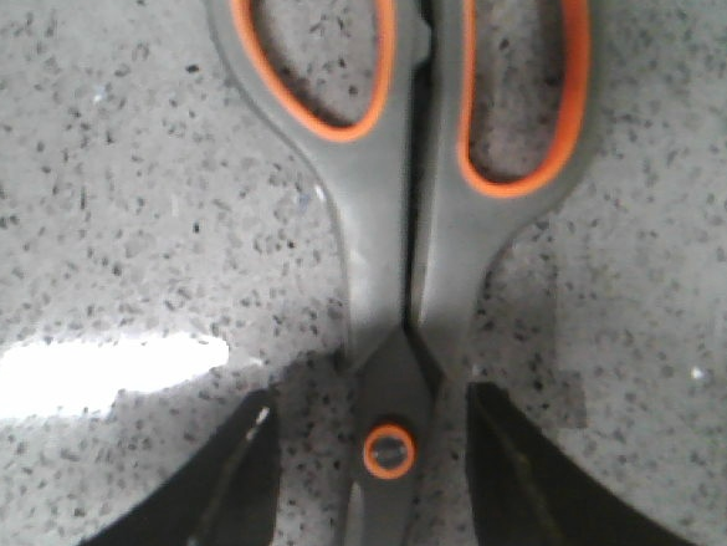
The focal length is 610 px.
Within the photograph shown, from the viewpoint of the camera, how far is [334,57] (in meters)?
0.119

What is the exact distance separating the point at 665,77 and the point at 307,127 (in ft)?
0.243

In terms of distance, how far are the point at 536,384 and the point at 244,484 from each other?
0.067 meters

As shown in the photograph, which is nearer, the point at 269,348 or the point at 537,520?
the point at 537,520

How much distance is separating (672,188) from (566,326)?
0.036 meters

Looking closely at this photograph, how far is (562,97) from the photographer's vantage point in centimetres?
11.7

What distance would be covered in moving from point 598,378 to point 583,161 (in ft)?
0.150

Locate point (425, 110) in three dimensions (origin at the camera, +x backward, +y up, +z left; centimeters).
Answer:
(-11.4, 3.1, -1.2)

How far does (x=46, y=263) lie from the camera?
123 mm

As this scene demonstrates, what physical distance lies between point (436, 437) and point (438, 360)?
0.019m

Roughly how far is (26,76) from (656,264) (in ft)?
0.433

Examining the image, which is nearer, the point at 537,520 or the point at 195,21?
the point at 537,520

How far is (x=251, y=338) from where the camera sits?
12.5 centimetres

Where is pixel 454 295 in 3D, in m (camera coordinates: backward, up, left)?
(-0.117, -0.004, -0.017)

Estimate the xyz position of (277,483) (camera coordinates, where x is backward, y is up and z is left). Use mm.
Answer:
(-110, -38, 15)

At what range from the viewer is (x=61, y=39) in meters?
0.120

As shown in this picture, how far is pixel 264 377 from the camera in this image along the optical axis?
12.6cm

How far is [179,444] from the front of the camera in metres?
0.126

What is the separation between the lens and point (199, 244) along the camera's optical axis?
124 millimetres

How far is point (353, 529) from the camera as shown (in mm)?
121

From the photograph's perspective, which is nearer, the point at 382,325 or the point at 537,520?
the point at 537,520
